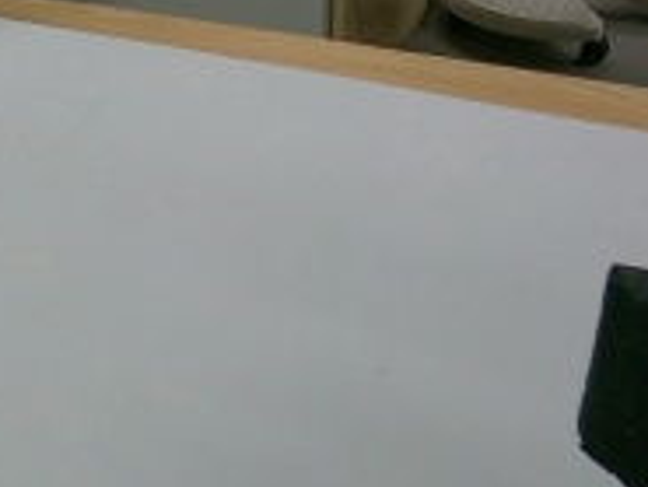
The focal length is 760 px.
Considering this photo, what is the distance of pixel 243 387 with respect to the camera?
27.8cm

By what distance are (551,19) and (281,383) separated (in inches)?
69.37

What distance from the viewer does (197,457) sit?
0.252m

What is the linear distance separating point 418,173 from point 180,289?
0.464 feet

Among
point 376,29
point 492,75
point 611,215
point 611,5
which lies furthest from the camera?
point 611,5

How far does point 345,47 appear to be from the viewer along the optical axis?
1.852 feet

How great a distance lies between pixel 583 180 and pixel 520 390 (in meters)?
0.148

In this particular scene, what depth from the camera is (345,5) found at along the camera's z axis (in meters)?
1.593

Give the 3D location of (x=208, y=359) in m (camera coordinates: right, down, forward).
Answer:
(-0.044, 0.044, 0.288)

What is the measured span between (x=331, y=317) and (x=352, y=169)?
11.1cm

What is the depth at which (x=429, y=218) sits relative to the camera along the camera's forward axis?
0.366m

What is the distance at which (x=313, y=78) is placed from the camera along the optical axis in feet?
1.595

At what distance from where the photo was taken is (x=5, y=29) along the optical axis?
21.98 inches

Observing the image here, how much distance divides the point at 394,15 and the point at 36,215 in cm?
165.0

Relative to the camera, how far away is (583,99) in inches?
19.38

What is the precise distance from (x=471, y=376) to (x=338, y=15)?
140.7 centimetres

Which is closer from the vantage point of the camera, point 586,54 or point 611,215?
point 611,215

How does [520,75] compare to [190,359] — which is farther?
[520,75]

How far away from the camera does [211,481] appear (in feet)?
0.802

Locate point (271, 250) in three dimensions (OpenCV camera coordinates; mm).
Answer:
(-24, 3, 344)

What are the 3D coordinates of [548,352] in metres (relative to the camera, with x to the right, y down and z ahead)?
(0.079, 0.039, 0.300)

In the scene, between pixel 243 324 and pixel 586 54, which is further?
pixel 586 54

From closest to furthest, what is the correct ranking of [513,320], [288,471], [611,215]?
1. [288,471]
2. [513,320]
3. [611,215]
